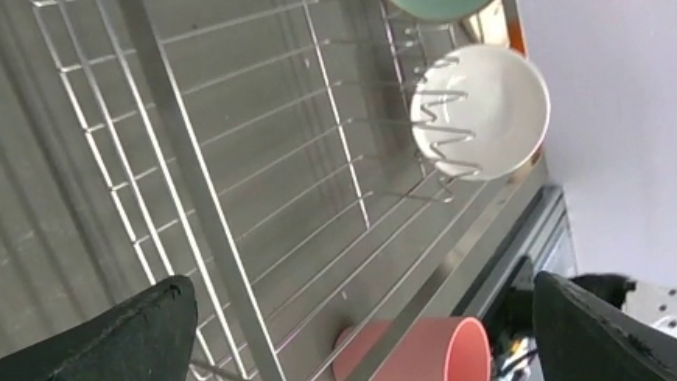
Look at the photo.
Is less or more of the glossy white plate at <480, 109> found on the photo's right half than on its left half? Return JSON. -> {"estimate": "more"}
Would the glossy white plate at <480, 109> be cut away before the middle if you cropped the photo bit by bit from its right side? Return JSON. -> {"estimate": "yes"}
